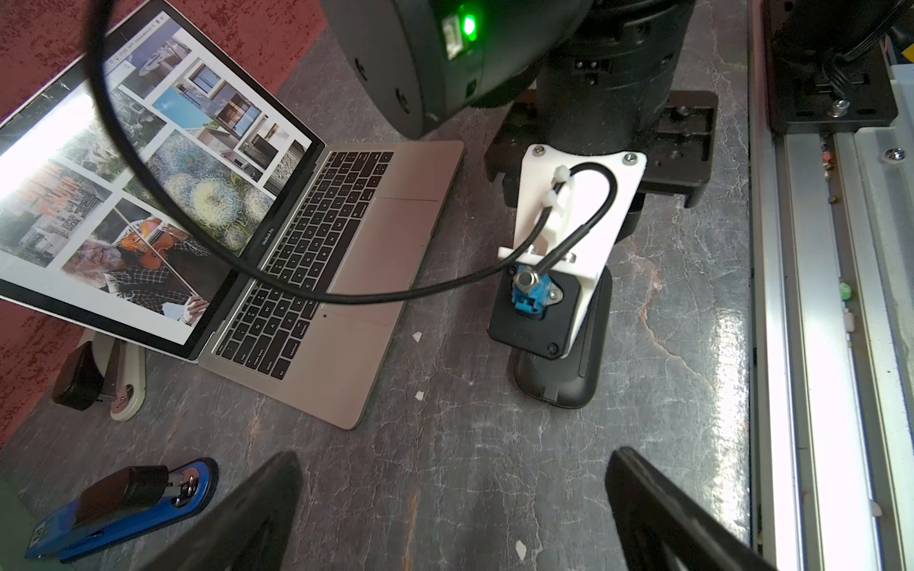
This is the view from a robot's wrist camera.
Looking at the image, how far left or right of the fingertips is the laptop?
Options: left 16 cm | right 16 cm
left 16 cm
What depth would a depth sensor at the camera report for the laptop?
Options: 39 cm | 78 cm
39 cm
